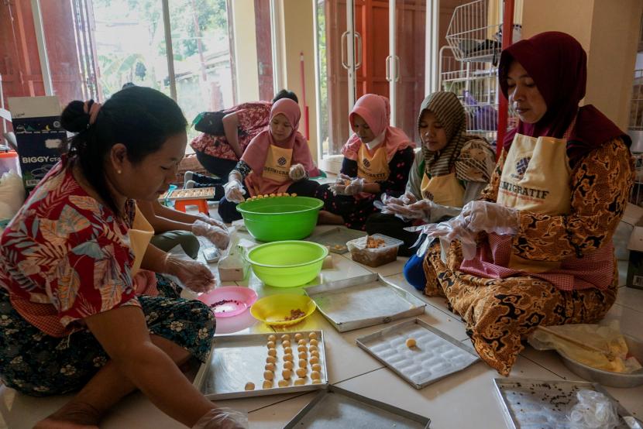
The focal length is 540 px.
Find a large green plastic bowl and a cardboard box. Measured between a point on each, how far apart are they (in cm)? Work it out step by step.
Large green plastic bowl: pixel (280, 217), depth ≈ 258.0 cm
Cardboard box: pixel (36, 135), depth ≈ 251.4 cm
Difference in the image plane ≈ 118.9 cm
Depth difference = 258.0 - 251.4 = 6.6 cm
Straight-line distance = sqrt(difference in the image plane^2 + depth difference^2) = sqrt(118.9^2 + 6.6^2) = 119.1 cm
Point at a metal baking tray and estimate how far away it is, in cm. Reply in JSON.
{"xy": [353, 413], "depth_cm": 138.6}
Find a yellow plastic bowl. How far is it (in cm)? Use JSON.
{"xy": [282, 309], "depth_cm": 191.8}
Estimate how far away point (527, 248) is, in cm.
159.8
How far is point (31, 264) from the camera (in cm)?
120.5
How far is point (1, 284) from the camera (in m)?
1.313
